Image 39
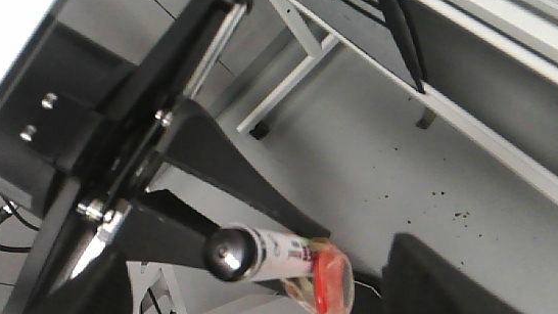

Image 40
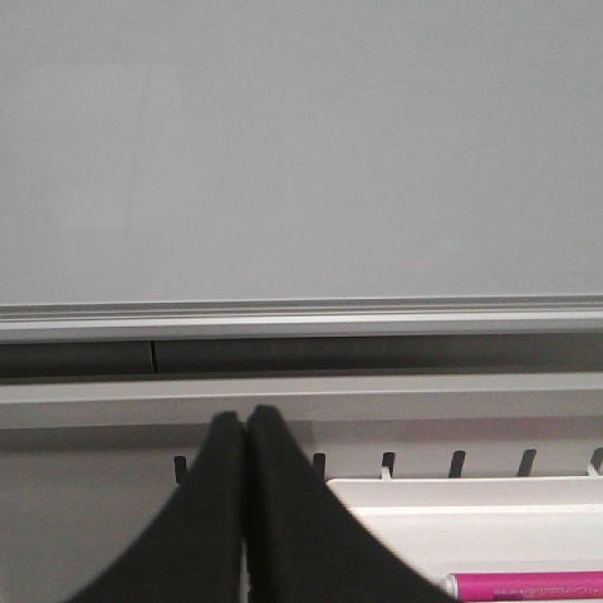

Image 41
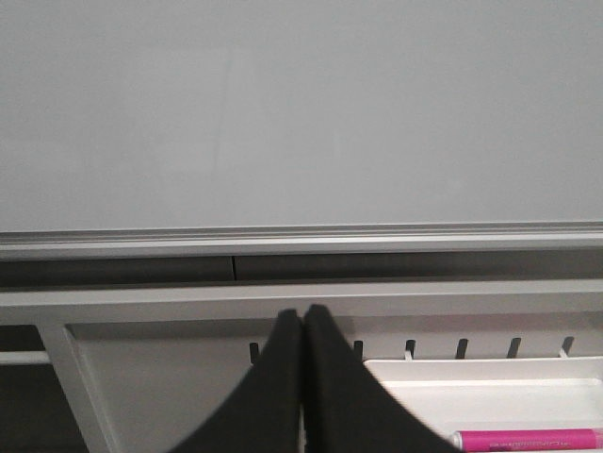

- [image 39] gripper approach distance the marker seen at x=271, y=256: 0.04 m
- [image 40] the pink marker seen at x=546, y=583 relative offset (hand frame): 0.16 m to the right, 0.19 m down, 0.15 m forward
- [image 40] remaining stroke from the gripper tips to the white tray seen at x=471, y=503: 0.20 m
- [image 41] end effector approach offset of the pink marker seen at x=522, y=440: 0.15 m
